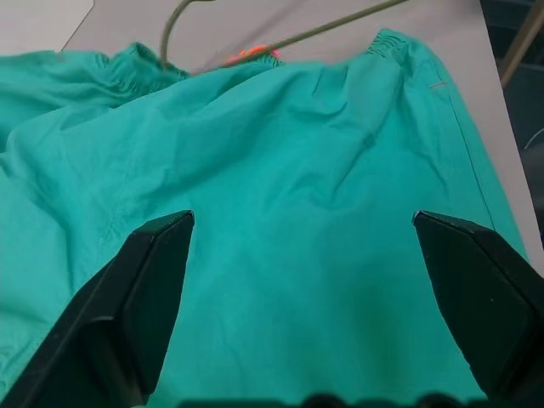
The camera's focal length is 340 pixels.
- est. distance the point at (402,358) to the point at (12,332) (millimetres): 192
- the point at (402,358) depth from viewpoint (millimetres): 146
- the point at (512,167) camera range (millimetres): 187
- the point at (12,332) z-depth (millimetres): 170
- the point at (249,53) vs the point at (221,213) nearer camera: point at (221,213)
- range to the point at (286,35) (millimetres): 283
